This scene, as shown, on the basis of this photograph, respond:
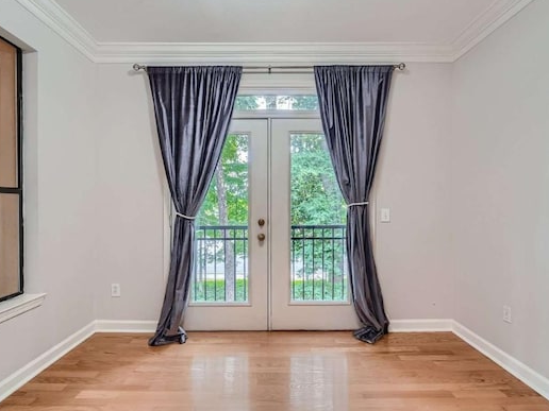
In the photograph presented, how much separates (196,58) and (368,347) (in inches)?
114

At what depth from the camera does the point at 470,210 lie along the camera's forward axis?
110 inches

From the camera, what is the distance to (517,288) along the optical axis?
7.45ft

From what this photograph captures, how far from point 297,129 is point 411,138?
3.42 ft

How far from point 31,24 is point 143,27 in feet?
2.45

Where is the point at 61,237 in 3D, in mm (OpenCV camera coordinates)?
(-1643, 248, 2558)

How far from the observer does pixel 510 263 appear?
2.34 m

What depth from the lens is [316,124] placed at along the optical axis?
3095 millimetres

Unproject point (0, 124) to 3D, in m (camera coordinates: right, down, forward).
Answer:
(-1.79, -0.53, 2.19)

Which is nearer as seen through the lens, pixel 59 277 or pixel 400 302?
pixel 59 277

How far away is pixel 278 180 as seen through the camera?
3.09 m

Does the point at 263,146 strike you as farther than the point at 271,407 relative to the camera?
Yes

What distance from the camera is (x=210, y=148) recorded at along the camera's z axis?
9.59 ft

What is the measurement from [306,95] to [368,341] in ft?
7.36

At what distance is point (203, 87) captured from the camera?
9.68ft

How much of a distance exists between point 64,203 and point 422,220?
10.00 feet

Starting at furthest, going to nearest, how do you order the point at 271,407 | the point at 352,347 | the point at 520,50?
the point at 352,347 > the point at 520,50 > the point at 271,407

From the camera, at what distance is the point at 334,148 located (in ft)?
9.77

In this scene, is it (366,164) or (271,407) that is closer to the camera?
(271,407)

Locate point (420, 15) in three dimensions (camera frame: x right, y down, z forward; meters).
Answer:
(1.10, -1.43, 2.54)

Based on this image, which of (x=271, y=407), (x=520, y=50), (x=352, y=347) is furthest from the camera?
(x=352, y=347)

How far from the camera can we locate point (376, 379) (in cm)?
221

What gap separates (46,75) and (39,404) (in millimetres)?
2188
